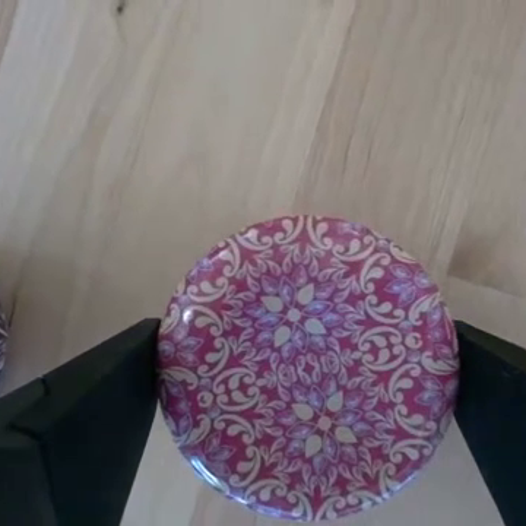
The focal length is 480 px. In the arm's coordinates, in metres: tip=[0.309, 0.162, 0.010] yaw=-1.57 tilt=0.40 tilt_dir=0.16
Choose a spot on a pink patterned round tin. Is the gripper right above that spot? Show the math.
Pink patterned round tin: at (306, 364)
Going straight down, the gripper lands at: (308, 341)
Gap right in the image: about -0.001 m
Gap up in the image: about -0.003 m
Image right, in the arm's axes = (cos(yaw), sin(yaw)) = (cos(-1.57), sin(-1.57)) = (0.001, -1.000)
Image up, in the arm's axes = (-sin(yaw), cos(yaw)) = (1.000, 0.001)
Move = gap right * image right + gap up * image up = -0.001 * (0.001, -1.000) + (-0.003) * (1.000, 0.001) = (-0.003, 0.001) m
Target = tip + move = (0.309, 0.162) + (-0.003, 0.001) = (0.306, 0.163) m
Length of the move = sqrt((-0.003)^2 + 0.001^2) = 0.003 m
Lined up (within 0.02 m)? 0.003 < 0.02, so yes
